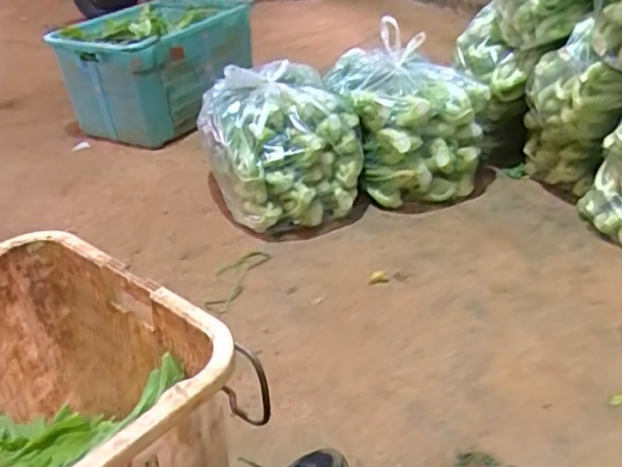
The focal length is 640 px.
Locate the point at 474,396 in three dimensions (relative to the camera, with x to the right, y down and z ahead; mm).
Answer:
(276, 275, 1091)

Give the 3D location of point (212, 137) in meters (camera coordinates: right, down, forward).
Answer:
(-0.246, -0.240, 1.583)

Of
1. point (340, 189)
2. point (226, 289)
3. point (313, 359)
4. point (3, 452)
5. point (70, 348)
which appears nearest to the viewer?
point (3, 452)

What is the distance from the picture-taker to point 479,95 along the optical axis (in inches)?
63.37

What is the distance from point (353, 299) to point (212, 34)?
4.020 feet

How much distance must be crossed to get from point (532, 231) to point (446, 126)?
0.33 metres

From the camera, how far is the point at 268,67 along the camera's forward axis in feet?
5.50

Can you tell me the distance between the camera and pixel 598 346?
46.47 inches

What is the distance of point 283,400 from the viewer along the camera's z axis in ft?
3.74

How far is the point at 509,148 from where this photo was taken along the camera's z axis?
5.936ft

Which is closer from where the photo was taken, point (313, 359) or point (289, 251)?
point (313, 359)

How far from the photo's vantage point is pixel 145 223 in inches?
67.67

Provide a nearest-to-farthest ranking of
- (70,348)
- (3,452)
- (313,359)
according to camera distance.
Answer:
(3,452) < (70,348) < (313,359)

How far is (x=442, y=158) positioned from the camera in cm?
162.6

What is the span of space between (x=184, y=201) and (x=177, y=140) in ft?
1.40

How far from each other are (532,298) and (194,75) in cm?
129.1

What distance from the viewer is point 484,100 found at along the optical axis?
1.63 m

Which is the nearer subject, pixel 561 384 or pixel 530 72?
pixel 561 384

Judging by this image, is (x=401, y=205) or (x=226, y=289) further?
(x=401, y=205)

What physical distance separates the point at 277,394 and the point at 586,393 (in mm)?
526

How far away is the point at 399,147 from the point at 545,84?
38.2 centimetres

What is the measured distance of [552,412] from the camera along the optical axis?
1.05 meters

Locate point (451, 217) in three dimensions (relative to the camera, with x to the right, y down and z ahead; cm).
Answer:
(34.9, -4.1, 160.3)
